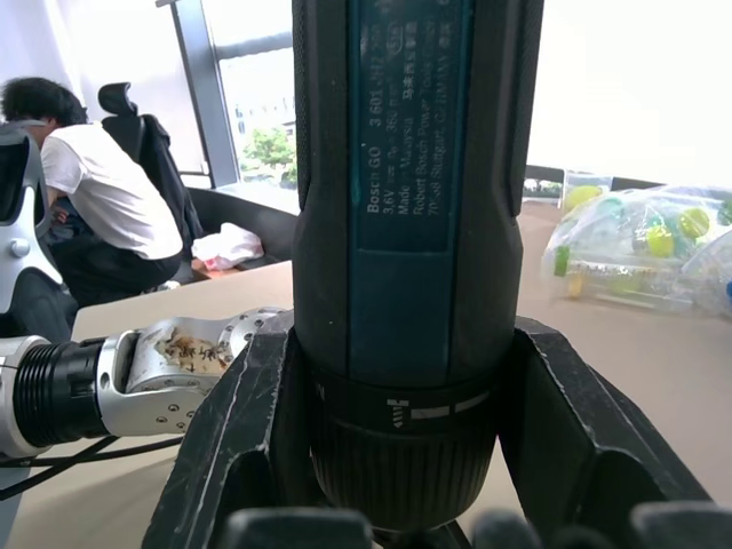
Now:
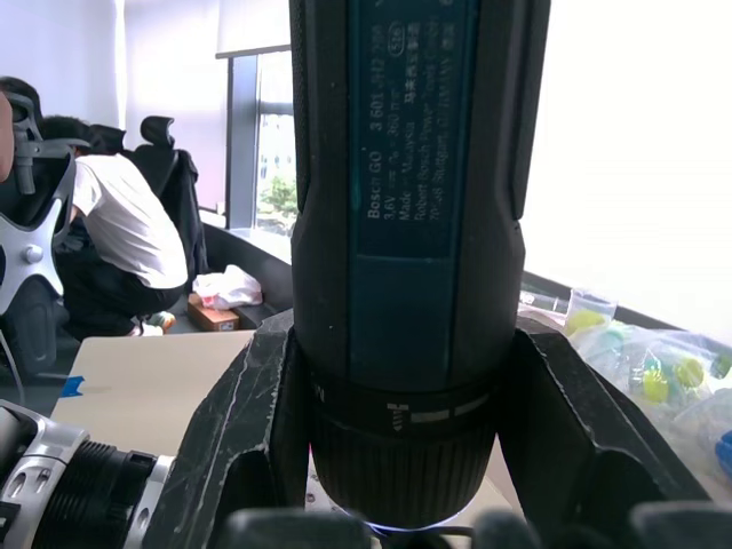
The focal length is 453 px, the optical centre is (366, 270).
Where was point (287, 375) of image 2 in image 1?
on the gripper
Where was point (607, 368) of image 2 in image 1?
[608, 236]
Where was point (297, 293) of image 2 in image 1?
on the gripper
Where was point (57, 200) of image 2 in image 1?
[28, 189]
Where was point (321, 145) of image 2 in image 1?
on the gripper
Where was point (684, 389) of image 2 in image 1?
[690, 239]
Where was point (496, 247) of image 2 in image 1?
on the gripper
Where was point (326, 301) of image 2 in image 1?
on the gripper
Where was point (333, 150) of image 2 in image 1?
on the gripper
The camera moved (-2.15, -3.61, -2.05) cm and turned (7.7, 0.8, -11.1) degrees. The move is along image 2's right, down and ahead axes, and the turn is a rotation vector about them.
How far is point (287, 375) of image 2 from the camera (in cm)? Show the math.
Same point in image 1: it moves with the camera, so can't triangulate
Depth by eye ≈ 6.6 cm
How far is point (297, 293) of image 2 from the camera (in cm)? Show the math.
Same point in image 1: it moves with the camera, so can't triangulate
Depth by eye ≈ 7.0 cm
